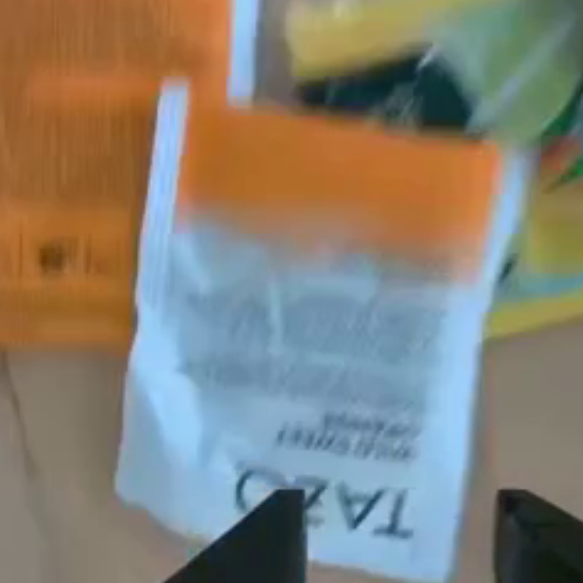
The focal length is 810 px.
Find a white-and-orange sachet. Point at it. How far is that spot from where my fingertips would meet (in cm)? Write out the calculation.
Where the fingertips would meet: at (418, 536), depth ≈ 10.9 cm
White-and-orange sachet: at (308, 335), depth ≈ 14.1 cm
Forward = object depth − fingertip depth = 14.1 − 10.9 = 3.2 cm
Right of the fingertips ≈ -1.6 cm
Down from the fingertips ≈ -3.0 cm
Straight-line distance = √(forward² + right² + down²) = √(3.2² + (-1.6)² + (-3.0)²) = 4.7 cm
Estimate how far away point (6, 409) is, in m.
0.155
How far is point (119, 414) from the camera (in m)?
0.154
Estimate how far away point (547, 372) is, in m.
0.151
